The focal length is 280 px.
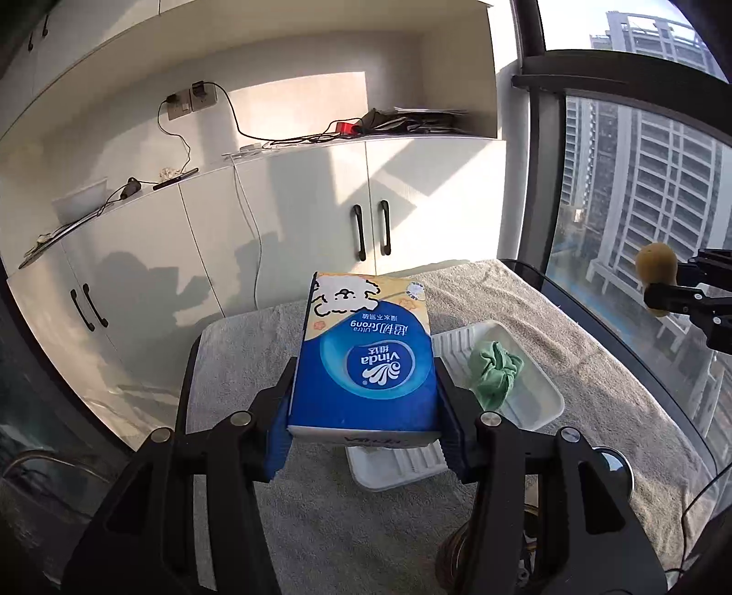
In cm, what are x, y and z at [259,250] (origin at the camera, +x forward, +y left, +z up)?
(56.3, 21.8, 8.9)

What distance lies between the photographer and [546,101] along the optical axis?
1.571 ft

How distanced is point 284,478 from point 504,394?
11.25 inches

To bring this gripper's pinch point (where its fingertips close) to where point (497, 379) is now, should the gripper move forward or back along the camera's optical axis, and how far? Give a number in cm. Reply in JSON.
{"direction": "forward", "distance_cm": 18.3}

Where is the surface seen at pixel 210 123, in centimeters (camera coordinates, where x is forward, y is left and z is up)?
(69.0, 49.1, 54.3)

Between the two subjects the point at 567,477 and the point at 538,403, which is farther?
the point at 538,403

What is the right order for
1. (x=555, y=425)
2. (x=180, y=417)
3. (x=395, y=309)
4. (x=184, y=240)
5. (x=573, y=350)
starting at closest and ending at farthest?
(x=395, y=309), (x=555, y=425), (x=180, y=417), (x=573, y=350), (x=184, y=240)

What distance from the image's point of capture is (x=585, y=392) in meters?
0.302

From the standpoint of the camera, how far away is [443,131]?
649 mm

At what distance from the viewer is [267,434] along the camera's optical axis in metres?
0.069

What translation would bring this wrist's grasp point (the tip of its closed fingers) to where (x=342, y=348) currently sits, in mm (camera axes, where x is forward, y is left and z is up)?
(-31, 7, 15)

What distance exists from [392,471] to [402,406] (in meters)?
0.244

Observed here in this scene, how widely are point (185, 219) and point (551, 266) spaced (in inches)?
39.71

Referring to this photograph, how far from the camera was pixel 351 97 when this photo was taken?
30.83 inches

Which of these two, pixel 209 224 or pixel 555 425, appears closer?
pixel 555 425

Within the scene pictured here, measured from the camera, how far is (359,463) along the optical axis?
0.255 m

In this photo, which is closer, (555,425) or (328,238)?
(555,425)

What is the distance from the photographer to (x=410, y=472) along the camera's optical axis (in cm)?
26.5

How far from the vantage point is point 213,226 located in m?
0.506

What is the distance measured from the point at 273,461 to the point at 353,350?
0.157ft

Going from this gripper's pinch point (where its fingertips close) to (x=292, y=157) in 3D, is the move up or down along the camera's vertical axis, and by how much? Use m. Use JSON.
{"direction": "up", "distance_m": 0.294}

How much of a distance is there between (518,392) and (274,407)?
36.4 cm

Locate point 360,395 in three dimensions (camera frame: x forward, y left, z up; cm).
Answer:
(8.9, 0.1, -3.4)

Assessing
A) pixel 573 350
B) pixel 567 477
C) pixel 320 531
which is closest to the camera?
pixel 567 477

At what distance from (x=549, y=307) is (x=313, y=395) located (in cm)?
54.0

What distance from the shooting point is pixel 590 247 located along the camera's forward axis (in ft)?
2.224

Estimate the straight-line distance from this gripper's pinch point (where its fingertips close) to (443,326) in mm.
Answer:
364
